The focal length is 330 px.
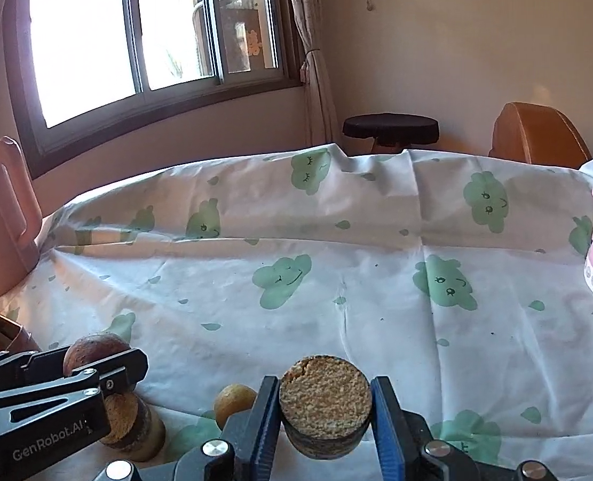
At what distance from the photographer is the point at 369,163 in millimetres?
322

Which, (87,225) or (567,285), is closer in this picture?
(567,285)

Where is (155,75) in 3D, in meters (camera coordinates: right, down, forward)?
(-0.686, -0.829, 1.346)

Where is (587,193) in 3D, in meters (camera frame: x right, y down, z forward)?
(0.305, -0.070, 0.245)

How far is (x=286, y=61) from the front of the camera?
2.022 m

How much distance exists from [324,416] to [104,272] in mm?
301

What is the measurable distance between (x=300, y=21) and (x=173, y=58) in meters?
0.932

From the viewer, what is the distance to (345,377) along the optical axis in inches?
4.11

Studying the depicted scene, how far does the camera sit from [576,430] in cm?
10.0

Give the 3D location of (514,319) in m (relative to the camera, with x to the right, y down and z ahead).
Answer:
(0.145, 0.047, 0.179)

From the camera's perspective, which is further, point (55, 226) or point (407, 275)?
point (55, 226)

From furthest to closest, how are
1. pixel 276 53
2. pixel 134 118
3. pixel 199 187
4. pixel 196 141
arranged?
pixel 276 53, pixel 196 141, pixel 134 118, pixel 199 187

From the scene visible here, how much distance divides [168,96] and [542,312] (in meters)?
1.637

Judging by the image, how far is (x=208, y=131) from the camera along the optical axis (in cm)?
159.2

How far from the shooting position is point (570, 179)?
0.853 ft

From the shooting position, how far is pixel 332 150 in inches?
13.76

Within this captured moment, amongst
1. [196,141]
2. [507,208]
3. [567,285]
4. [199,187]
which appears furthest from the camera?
[196,141]

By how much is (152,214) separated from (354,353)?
0.301 metres

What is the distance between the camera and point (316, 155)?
34.2 centimetres

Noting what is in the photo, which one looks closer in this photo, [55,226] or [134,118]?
[55,226]

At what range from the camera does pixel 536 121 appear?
934 millimetres

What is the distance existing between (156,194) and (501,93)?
224.7 centimetres

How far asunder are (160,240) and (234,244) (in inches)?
3.57
